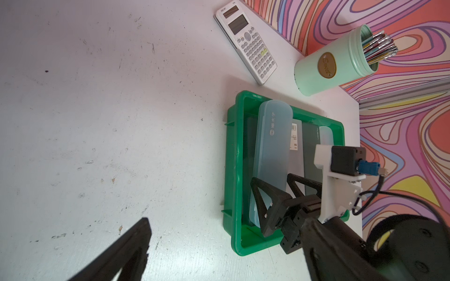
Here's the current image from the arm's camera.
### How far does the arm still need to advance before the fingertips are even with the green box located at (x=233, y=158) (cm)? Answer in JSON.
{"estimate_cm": 15.3}

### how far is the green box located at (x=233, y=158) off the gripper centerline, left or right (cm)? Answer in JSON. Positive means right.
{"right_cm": 1.4}

